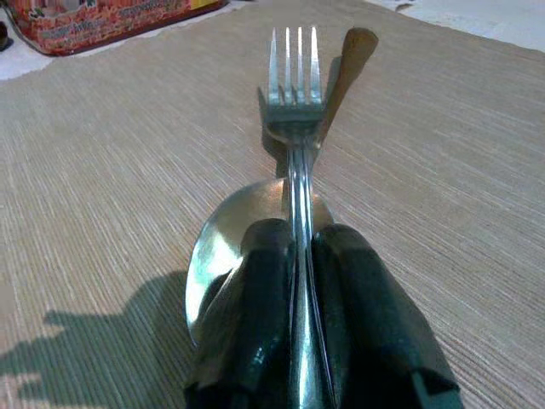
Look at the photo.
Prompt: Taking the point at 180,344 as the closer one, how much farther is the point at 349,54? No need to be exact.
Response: About 11 centimetres.

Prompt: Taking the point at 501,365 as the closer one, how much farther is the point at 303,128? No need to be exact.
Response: About 7 centimetres.

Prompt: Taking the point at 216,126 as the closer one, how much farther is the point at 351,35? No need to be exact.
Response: About 6 centimetres.

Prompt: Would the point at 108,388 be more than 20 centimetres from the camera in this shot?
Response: No.

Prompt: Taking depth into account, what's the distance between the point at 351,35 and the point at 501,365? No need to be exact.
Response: Just about 21 centimetres.

